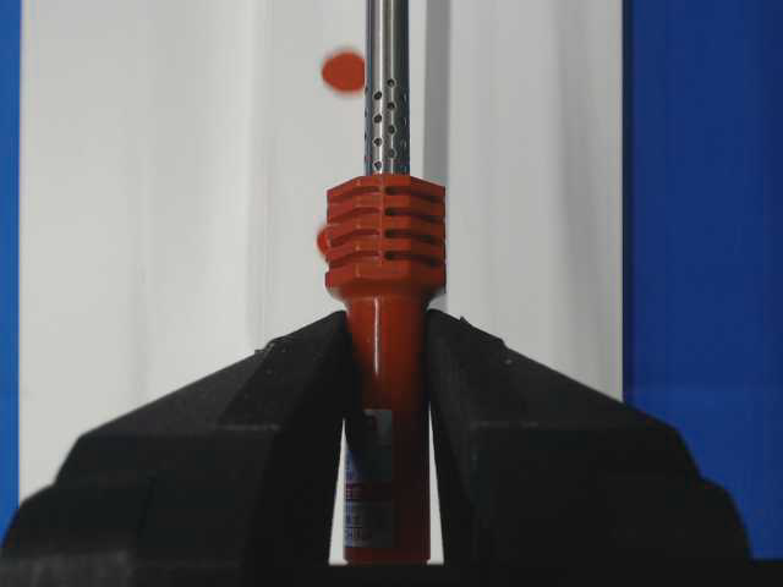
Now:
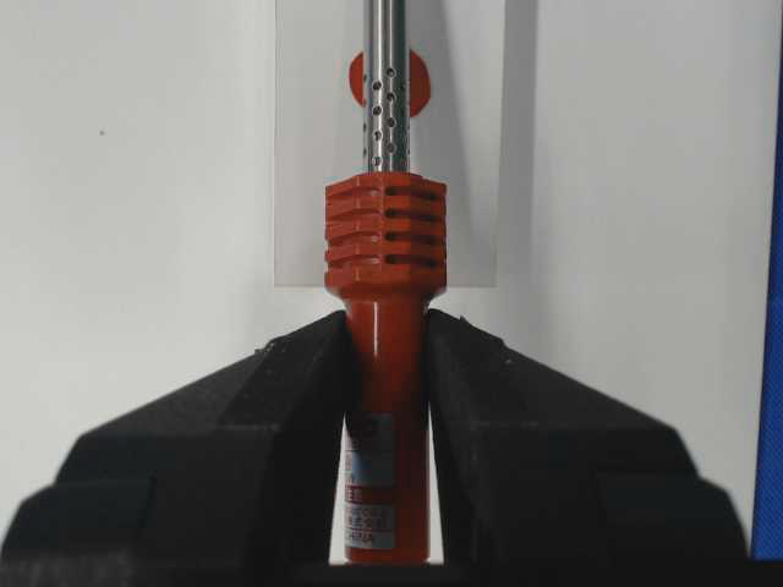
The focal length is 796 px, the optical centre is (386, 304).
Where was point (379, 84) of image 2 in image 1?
moved
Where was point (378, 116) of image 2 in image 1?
moved
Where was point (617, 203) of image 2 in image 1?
[509, 322]
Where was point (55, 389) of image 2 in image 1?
hidden
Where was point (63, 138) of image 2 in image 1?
[115, 280]
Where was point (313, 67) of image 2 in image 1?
[292, 232]
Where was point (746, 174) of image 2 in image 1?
[602, 300]
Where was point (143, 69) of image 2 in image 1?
[173, 232]
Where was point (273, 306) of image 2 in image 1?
hidden
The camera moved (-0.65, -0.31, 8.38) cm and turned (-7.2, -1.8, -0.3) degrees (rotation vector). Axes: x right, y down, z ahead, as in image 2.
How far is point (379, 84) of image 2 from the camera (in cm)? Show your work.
Same point in image 1: it moved, so can't triangulate
Depth by eye: about 15.9 cm
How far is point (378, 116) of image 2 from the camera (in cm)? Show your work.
Same point in image 1: it moved, so can't triangulate
Depth by eye: about 15.8 cm
